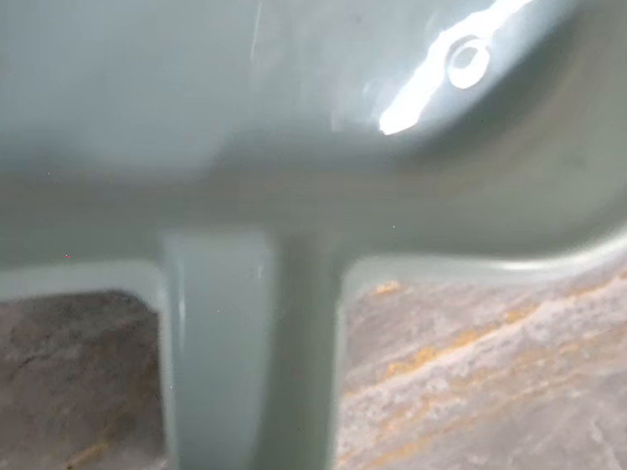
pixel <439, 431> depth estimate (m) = 0.119
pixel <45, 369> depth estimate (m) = 0.094
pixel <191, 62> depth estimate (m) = 0.074
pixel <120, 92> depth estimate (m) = 0.074
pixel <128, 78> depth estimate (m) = 0.073
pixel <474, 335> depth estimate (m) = 0.110
